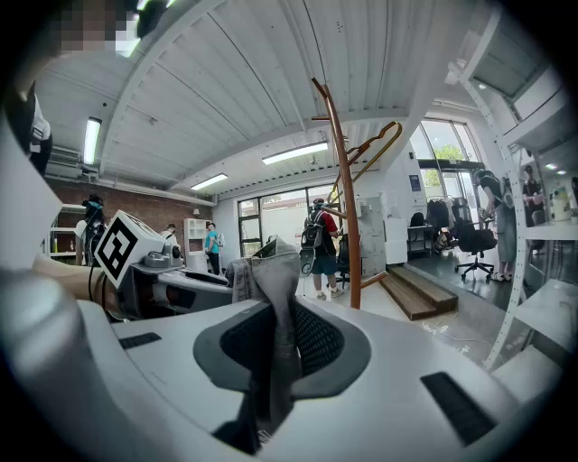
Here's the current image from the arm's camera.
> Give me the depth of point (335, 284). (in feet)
roughly 7.2 ft
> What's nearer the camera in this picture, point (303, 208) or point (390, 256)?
point (390, 256)
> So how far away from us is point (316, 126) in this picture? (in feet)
roughly 6.0 ft
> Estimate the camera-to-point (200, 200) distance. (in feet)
roughly 14.1 ft
